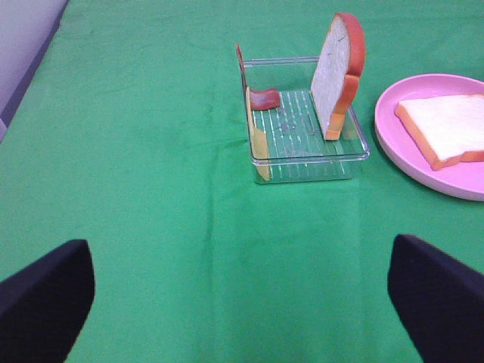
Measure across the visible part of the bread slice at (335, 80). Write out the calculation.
Real size ≈ 13.7 cm
Edge pixels: (321, 126), (356, 18)
Apparent size = sqrt((356 - 321)^2 + (126 - 18)^2) = 114 px
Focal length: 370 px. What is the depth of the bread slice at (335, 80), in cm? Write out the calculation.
Distance = focal length * real size / apparent size = 370 * 13.7 / 114 = 44.5 cm
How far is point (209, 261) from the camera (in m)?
0.382
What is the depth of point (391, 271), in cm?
12.1
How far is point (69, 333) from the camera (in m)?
0.105
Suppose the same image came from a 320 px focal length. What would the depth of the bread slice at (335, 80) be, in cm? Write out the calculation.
Distance = focal length * real size / apparent size = 320 * 13.7 / 114 = 38.5 cm
